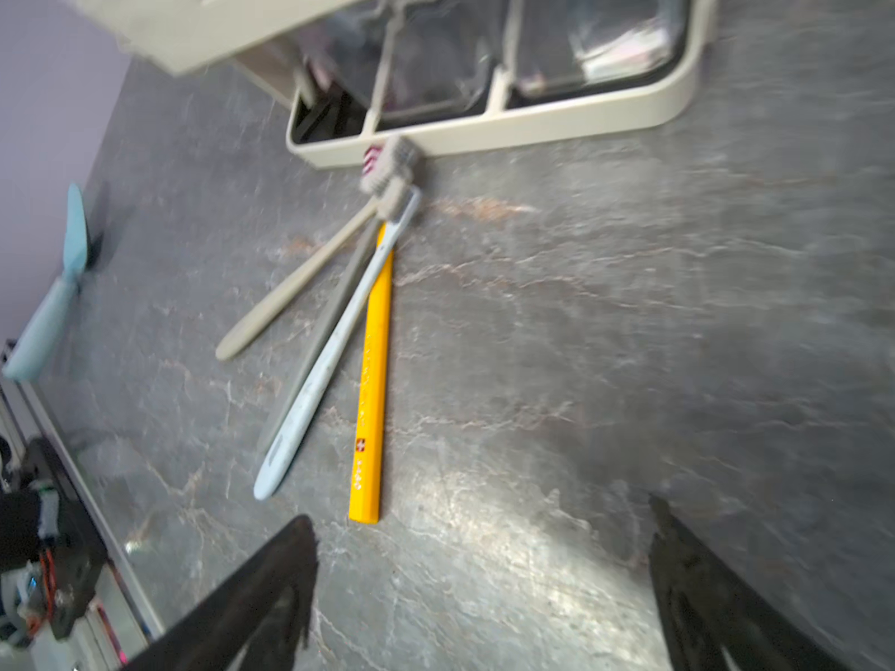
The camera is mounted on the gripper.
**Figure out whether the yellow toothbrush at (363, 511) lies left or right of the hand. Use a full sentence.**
To bring the tool in line with the yellow toothbrush at (363, 511), nudge it left.

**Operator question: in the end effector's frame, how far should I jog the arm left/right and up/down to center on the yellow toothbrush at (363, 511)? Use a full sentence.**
The alignment correction needed for the yellow toothbrush at (363, 511) in the gripper frame is 5.5 centimetres to the left and 6.1 centimetres down.

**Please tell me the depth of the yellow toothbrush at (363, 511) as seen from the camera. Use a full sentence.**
Measured from the camera, the yellow toothbrush at (363, 511) is 17.4 centimetres away.

